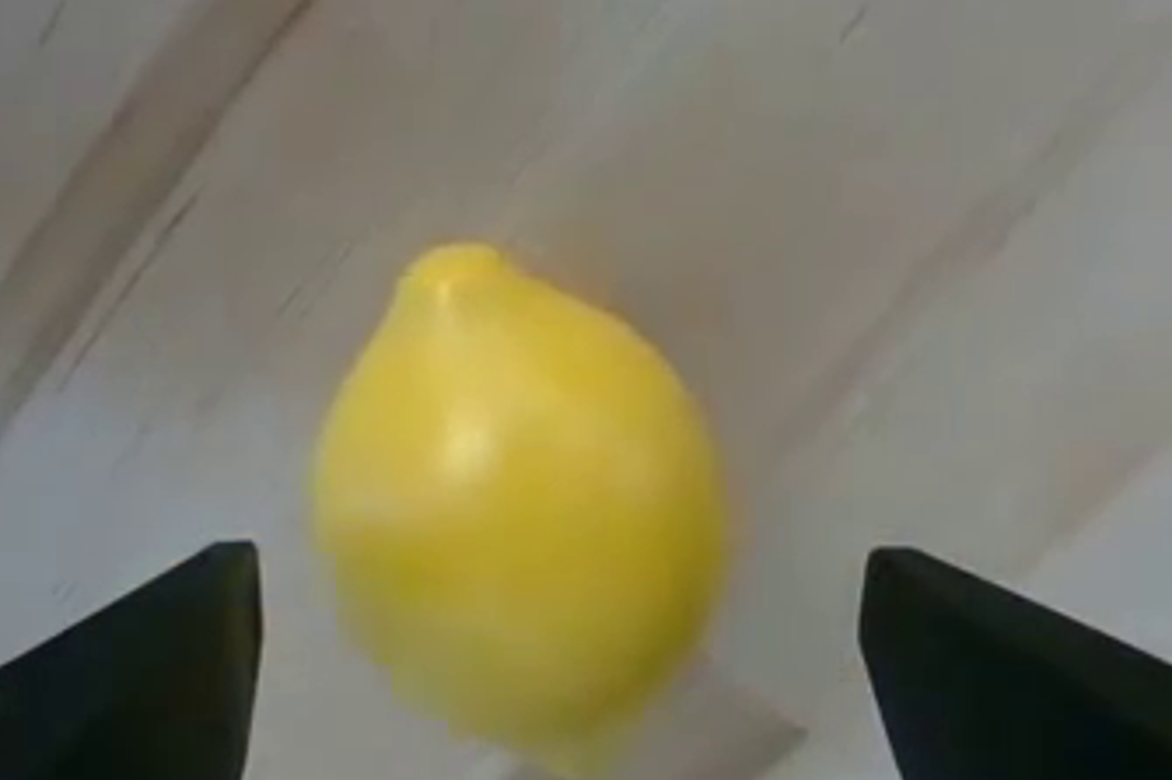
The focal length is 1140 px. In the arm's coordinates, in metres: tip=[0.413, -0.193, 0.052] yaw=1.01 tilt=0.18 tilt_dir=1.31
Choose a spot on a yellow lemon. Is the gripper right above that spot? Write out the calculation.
Yellow lemon: pixel (519, 501)
Spot straight below the gripper: (559, 606)
Offset right in the picture ≈ -0.004 m
Offset up in the picture ≈ 0.013 m
Picture right, in the arm's axes = (cos(yaw), sin(yaw)) = (cos(1.01), sin(1.01)) = (0.532, 0.847)
Picture up, in the arm's axes = (-sin(yaw), cos(yaw)) = (-0.847, 0.532)
Move = offset right × picture right + offset up × picture up = -0.004 × (0.532, 0.847) + 0.013 × (-0.847, 0.532) = (-0.013, 0.004) m
Target = tip + move = (0.413, -0.193) + (-0.013, 0.004) = (0.400, -0.189) m
Distance to move = √((-0.013)² + 0.004²) = 0.014 m
Lined up (within 0.02 m)? 0.014 < 0.02, so yes
